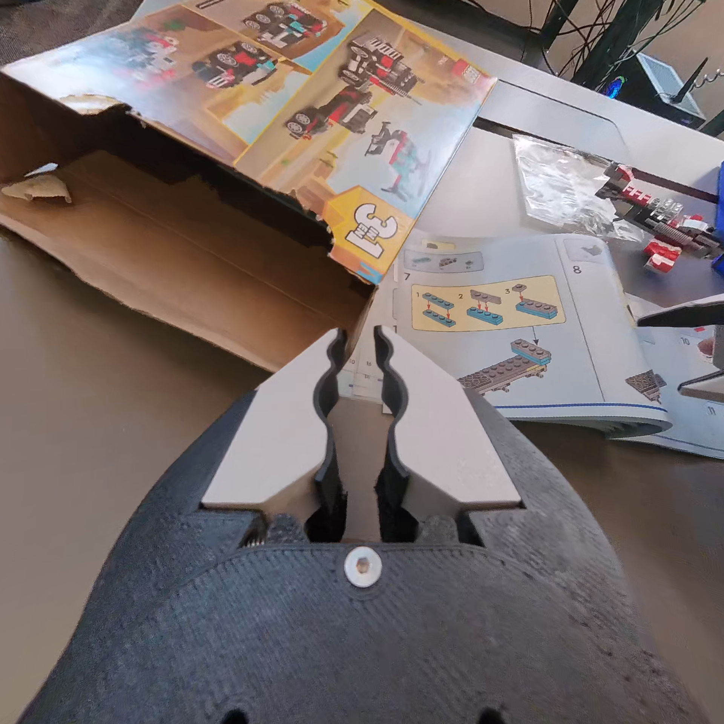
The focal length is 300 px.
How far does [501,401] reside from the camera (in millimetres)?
172

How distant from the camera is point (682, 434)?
8.41 inches

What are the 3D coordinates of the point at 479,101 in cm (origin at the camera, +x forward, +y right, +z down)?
(23.4, 9.0, -20.1)

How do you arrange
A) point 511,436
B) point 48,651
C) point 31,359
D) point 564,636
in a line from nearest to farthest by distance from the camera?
1. point 564,636
2. point 511,436
3. point 48,651
4. point 31,359

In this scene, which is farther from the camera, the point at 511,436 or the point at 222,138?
the point at 222,138

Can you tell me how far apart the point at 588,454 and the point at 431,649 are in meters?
0.201

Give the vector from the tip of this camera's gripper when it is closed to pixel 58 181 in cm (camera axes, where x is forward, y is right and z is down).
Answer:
(0.8, -16.0, -7.9)

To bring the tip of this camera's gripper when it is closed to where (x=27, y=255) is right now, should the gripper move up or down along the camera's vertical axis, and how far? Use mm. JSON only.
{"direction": "up", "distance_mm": 37}

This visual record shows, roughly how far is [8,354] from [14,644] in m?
0.111

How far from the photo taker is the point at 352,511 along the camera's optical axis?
0.477ft

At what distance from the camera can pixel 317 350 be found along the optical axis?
0.373 feet

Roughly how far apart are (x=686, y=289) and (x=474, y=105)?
264 mm

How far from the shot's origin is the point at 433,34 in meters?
0.360

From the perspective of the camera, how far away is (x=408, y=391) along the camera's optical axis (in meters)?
0.094

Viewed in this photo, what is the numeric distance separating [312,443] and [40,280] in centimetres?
17.4

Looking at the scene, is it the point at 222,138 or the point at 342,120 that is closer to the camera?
the point at 222,138

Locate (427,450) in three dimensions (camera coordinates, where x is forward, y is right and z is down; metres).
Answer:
(0.075, 0.016, 0.022)

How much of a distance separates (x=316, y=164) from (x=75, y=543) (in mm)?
199

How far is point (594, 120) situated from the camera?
1.267ft

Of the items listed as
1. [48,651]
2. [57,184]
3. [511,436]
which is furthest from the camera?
[57,184]

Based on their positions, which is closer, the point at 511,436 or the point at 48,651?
the point at 511,436

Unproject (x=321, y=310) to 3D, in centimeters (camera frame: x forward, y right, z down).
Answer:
(17.8, -2.4, -3.0)

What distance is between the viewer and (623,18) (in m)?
1.054

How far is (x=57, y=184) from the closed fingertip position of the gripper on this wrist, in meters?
0.176

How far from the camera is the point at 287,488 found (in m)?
0.067

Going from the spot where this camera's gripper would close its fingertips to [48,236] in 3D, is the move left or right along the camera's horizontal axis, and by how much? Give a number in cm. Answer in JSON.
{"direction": "left", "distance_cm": 14.4}

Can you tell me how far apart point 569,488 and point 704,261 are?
0.426m
